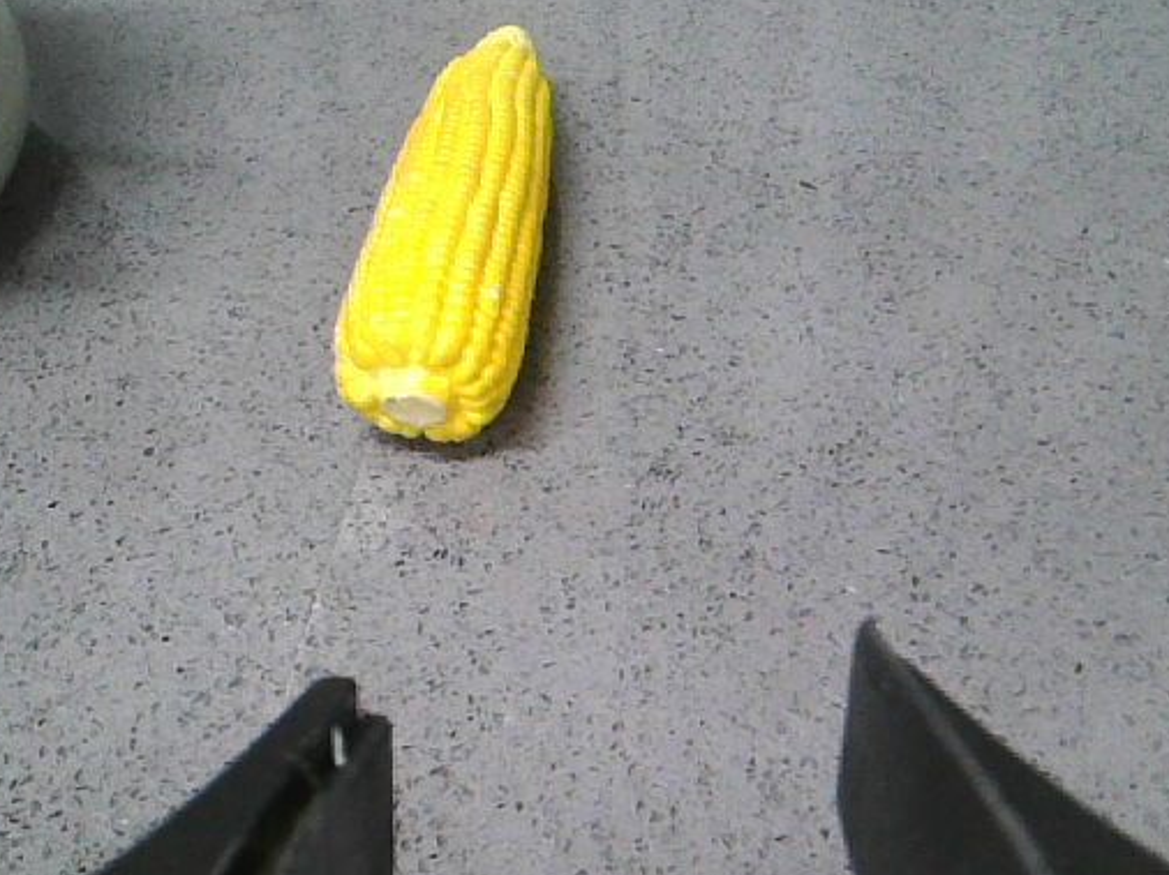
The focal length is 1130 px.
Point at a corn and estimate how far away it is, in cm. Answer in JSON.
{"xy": [437, 305], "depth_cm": 29.8}
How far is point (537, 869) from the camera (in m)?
0.248
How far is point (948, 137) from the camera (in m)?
0.409
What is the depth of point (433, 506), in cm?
31.3
